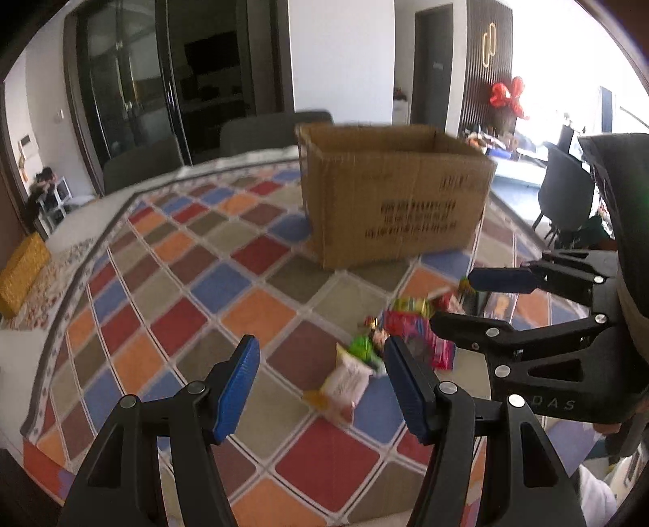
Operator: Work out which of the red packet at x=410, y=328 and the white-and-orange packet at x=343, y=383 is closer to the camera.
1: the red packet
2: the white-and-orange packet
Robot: 2
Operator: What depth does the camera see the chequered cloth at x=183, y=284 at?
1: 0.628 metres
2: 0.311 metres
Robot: 2
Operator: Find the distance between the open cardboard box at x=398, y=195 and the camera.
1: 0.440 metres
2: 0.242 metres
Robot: 2
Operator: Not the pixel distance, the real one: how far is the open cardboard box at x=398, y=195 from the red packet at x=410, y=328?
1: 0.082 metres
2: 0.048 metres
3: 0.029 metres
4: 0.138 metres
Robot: 4
